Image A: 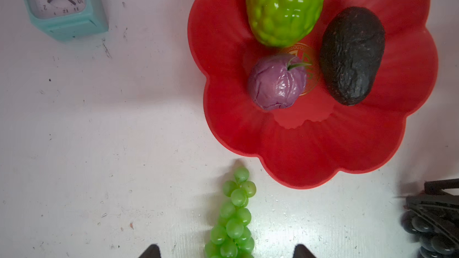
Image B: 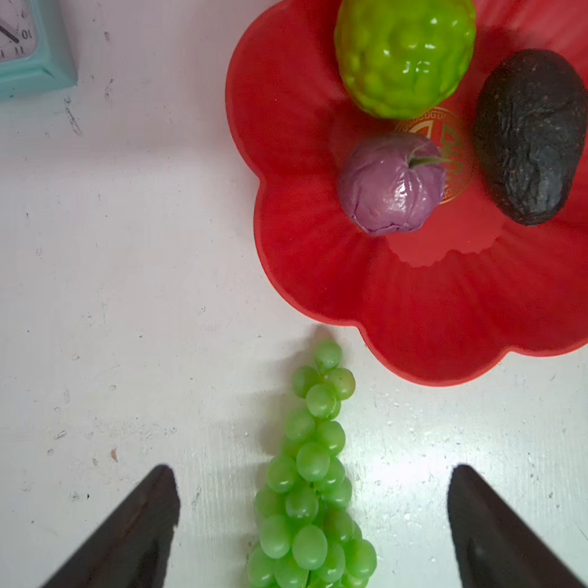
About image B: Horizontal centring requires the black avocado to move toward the left.
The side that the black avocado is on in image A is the right.
